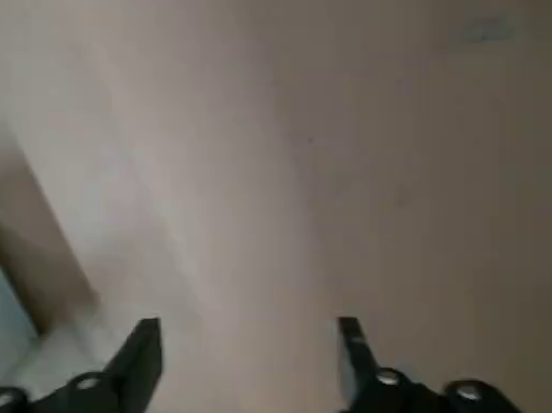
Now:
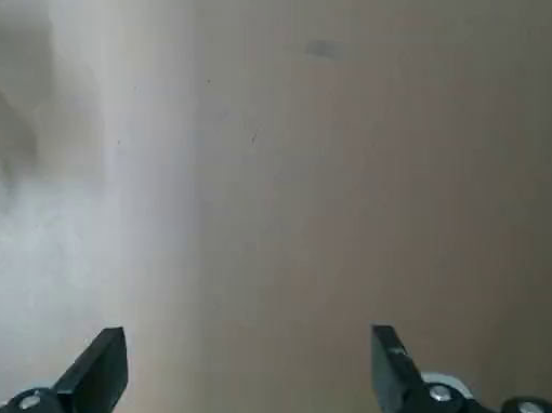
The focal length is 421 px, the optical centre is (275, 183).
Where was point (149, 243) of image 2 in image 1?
[278, 368]
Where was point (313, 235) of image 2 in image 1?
[510, 310]
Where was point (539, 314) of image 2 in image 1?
out of view
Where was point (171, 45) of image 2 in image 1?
[229, 101]
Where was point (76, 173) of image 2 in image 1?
[154, 309]
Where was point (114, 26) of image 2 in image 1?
[133, 98]
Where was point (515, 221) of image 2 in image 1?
out of view
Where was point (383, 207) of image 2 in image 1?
out of view
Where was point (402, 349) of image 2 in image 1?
on the gripper
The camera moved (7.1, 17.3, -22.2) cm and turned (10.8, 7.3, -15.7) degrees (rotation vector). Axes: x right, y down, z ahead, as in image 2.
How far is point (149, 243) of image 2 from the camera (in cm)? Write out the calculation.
Same point in image 1: (278, 368)
Lens distortion: small
Corrected for the turn = (278, 368) rotated by (-10.8, -7.3, 15.7) degrees = (153, 461)
Parallax in y = 461 − 243 = 218 px
Pixels from centre = 461 − 183 = 278 px
Depth = (focal length × move down − pixels from centre × move ahead) ÷ parallax = (421 × 17.3 − 278 × (-22.2)) ÷ 218 = (7283.3 − (-6171.6)) ÷ 218 = 13454.9 ÷ 218 = 61.7 cm
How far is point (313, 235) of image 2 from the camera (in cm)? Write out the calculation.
Same point in image 1: (510, 310)
Lens distortion: small
Corrected for the turn = (510, 310) rotated by (-10.8, -7.3, 15.7) degrees = (408, 448)
Parallax in y = 448 − 235 = 213 px
Pixels from centre = 448 − 183 = 265 px
Depth = (focal length × move down − pixels from centre × move ahead) ÷ parallax = (421 × 17.3 − 265 × (-22.2)) ÷ 213 = (7283.3 − (-5883)) ÷ 213 = 13166.3 ÷ 213 = 61.8 cm
